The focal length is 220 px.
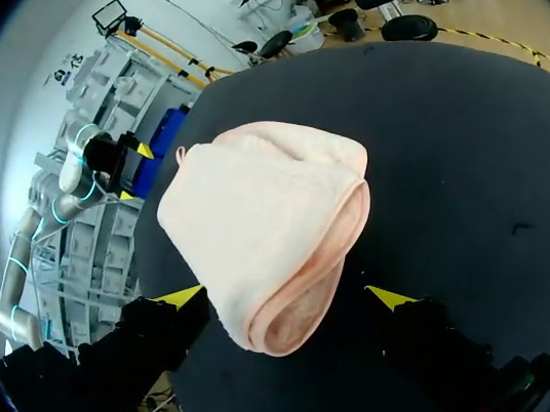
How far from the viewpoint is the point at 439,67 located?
14.4cm

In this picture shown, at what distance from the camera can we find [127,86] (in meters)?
1.315

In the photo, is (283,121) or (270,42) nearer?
(283,121)

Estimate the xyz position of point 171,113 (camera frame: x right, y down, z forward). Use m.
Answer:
(-0.928, -0.835, 1.653)

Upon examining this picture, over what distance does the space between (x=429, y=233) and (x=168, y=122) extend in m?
1.959

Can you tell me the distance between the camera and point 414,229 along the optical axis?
0.131 meters

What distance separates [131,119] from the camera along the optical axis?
1.452 metres

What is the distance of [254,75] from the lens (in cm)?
43.9

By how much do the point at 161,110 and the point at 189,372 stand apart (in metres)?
2.249

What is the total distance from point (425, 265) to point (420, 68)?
0.208 metres

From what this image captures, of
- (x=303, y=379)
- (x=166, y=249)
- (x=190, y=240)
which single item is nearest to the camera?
(x=303, y=379)

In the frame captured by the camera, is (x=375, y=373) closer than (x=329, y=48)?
Yes

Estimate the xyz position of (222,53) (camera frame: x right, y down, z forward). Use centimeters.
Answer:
(-60.8, -169.5, 191.8)

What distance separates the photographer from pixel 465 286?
9.1 centimetres

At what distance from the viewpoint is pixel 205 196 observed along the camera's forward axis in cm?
28.2

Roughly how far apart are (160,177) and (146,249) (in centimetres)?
24.9

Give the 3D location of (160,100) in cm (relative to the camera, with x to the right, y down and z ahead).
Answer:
(-116.2, -106.7, 177.7)

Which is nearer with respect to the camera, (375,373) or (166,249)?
(375,373)

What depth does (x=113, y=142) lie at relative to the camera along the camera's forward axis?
0.361 metres

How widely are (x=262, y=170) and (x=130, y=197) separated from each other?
0.349m

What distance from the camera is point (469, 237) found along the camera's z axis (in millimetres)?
99

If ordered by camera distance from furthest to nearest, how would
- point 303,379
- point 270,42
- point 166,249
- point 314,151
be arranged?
point 270,42 > point 166,249 > point 314,151 > point 303,379

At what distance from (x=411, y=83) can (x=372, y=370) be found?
26.4 centimetres
